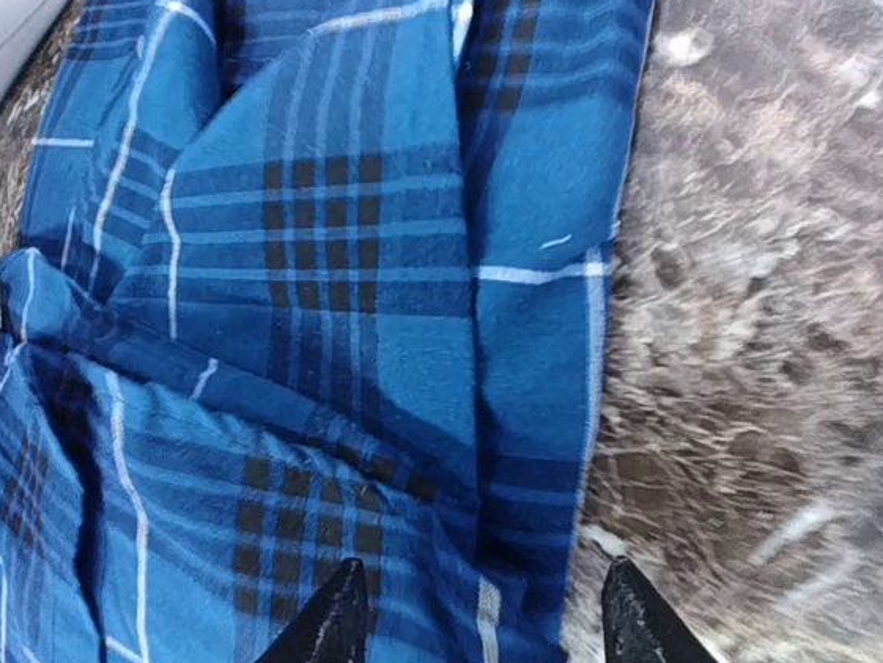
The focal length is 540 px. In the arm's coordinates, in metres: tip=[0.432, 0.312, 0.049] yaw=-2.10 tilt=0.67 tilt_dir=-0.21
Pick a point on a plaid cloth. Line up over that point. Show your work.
Plaid cloth: at (306, 281)
Going straight down, the gripper lands at: (508, 556)
Offset right in the image ≈ -0.047 m
Offset up in the image ≈ 0.065 m
Image right, in the arm's axes = (cos(yaw), sin(yaw)) = (cos(-2.10), sin(-2.10)) = (-0.505, -0.863)
Image up, in the arm's axes = (-sin(yaw), cos(yaw)) = (0.863, -0.505)
Move = offset right · image right + offset up · image up = -0.047 · (-0.505, -0.863) + 0.065 · (0.863, -0.505) = (0.080, 0.008) m
Target = tip + move = (0.432, 0.312) + (0.080, 0.008) = (0.512, 0.320) m
Distance to move = √(0.080² + 0.008²) = 0.080 m
Lined up already (within 0.02 m)? 0.080 ≥ 0.02, so no
